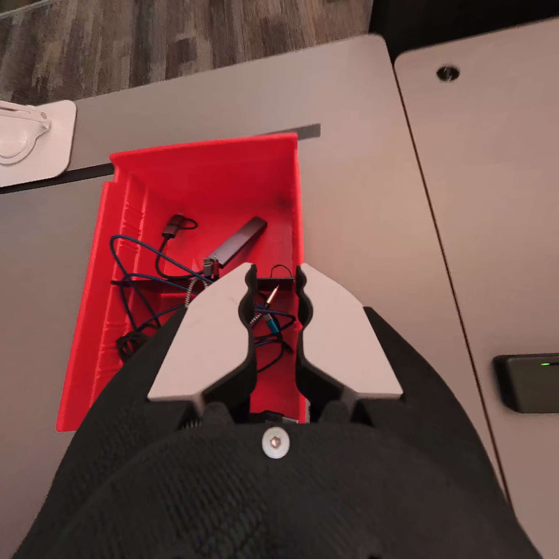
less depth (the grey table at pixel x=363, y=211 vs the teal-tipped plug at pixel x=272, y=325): The teal-tipped plug
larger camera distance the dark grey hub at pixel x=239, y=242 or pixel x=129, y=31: Pixel x=129, y=31
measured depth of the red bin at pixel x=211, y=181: 29.7 centimetres
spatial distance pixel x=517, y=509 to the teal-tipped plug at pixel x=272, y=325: 31.0 centimetres
